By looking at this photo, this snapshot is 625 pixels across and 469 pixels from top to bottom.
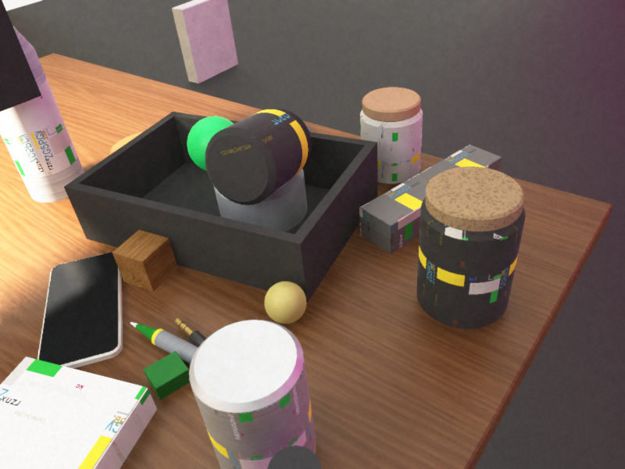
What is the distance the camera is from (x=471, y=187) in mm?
443

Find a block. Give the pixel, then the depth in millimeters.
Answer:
(145, 259), 541 millimeters

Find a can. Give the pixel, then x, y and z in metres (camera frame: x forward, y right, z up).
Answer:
[252,393], at (0.320, -0.036, -0.095)

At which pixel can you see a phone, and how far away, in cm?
(83,313), 53.4 cm

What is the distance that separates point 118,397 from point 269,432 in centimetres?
15.7

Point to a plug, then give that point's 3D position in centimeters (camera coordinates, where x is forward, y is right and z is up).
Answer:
[192, 334], at (49.5, -11.1, -9.3)

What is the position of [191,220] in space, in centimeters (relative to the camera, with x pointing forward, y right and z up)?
(53.5, -12.2, 1.4)

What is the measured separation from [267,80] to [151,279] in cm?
234.4

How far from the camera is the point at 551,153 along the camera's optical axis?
6.417 feet

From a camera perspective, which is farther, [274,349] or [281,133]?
[281,133]

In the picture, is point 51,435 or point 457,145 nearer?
point 51,435

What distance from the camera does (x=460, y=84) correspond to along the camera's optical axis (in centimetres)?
250.6

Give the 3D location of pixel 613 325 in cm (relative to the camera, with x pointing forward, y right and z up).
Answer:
(130.9, 73.8, -22.3)

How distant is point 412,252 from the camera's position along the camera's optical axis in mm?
577

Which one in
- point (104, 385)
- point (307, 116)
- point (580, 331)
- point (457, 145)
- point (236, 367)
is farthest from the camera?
point (307, 116)

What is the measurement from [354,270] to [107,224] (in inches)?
11.25

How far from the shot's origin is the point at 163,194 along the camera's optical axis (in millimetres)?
708

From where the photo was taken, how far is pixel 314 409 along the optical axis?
43.5 cm

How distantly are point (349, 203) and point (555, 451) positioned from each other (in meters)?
0.812

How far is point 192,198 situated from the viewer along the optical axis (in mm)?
693

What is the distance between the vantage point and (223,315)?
527 millimetres
